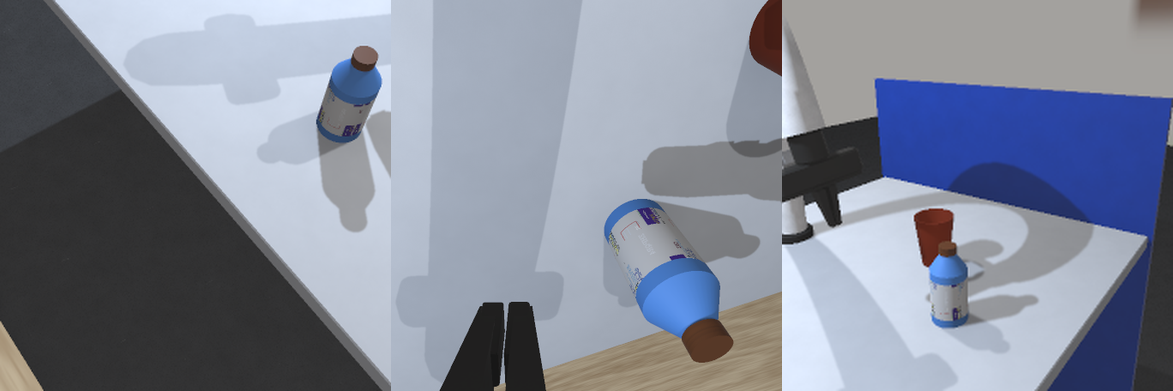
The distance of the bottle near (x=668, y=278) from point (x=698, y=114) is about 0.140 m.
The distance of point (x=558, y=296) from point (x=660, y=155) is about 0.190 m.
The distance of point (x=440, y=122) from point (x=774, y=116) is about 0.286 m.
